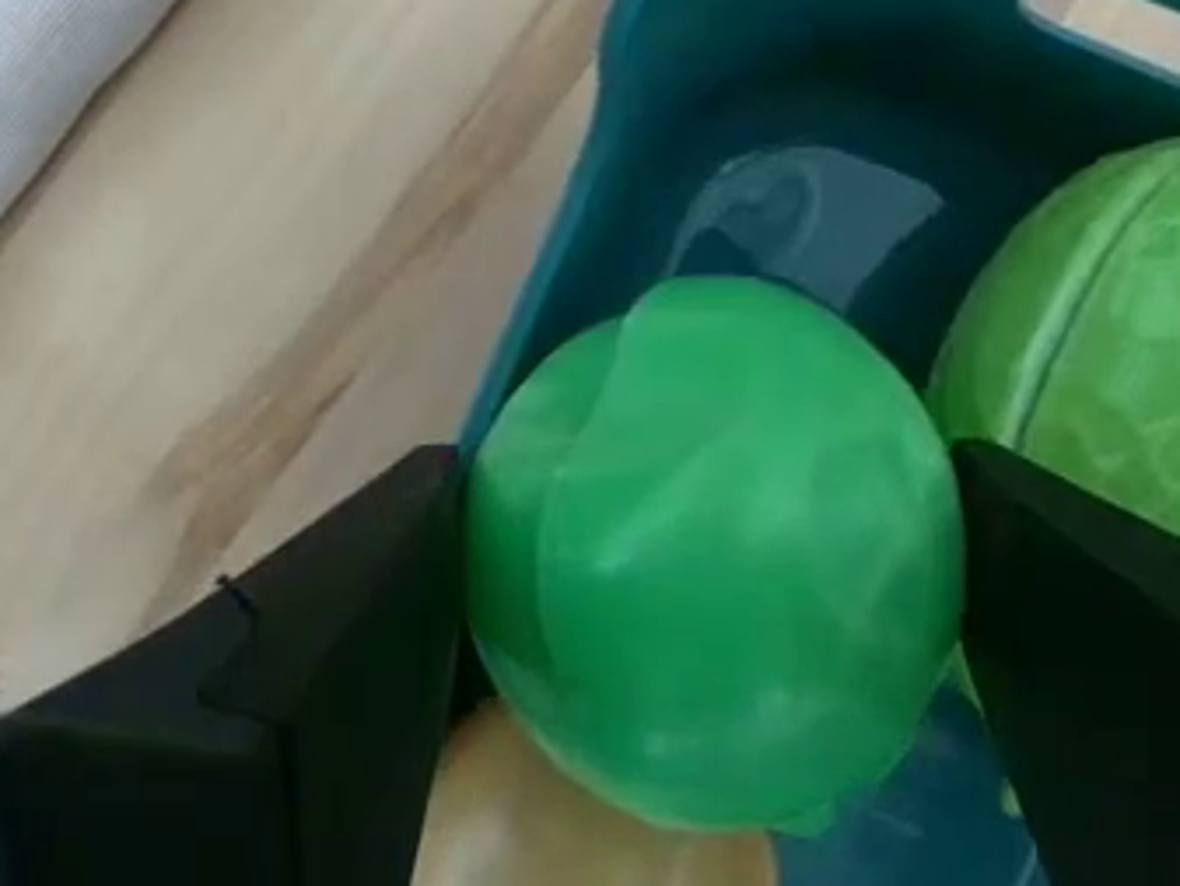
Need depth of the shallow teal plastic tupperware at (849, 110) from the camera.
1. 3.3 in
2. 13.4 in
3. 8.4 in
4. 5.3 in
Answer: 4
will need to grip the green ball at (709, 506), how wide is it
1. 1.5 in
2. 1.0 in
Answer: 1
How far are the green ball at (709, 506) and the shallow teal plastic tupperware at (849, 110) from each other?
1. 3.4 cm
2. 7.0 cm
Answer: 2
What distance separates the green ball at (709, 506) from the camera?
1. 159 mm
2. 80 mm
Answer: 2
